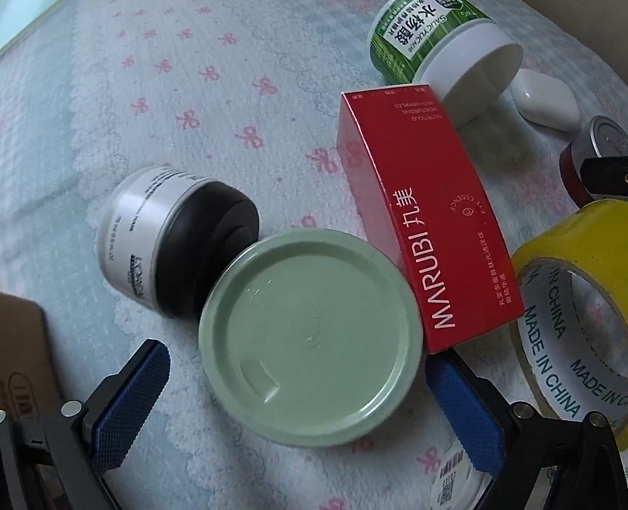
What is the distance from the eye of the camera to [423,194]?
0.10m

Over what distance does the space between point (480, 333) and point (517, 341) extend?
0.187ft

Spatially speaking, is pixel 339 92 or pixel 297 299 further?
pixel 339 92

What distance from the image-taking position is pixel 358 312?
92mm

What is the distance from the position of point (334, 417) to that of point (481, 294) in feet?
0.20

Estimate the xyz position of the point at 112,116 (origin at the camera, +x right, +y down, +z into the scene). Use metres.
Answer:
(-0.129, -0.090, 0.155)

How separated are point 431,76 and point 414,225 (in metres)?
0.07

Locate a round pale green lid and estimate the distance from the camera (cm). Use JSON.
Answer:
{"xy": [312, 336], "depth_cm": 9.0}

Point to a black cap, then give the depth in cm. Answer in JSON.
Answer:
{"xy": [176, 246], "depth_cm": 8.6}

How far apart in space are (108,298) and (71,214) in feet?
0.20

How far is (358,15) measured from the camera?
17.7 cm

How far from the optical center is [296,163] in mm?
145

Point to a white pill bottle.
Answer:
(452, 487)

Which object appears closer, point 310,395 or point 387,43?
point 310,395

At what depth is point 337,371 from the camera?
0.289 ft

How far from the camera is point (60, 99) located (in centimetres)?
16.4

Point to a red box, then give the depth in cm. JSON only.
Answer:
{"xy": [425, 215], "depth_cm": 9.9}

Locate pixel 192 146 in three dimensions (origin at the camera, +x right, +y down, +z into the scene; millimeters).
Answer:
(-64, -58, 148)

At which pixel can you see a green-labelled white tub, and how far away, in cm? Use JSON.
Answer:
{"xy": [441, 49], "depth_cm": 10.4}

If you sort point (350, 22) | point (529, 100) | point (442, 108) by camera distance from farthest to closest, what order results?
point (350, 22) → point (529, 100) → point (442, 108)

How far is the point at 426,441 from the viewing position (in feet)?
0.37

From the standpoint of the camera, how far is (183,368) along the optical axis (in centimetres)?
12.2
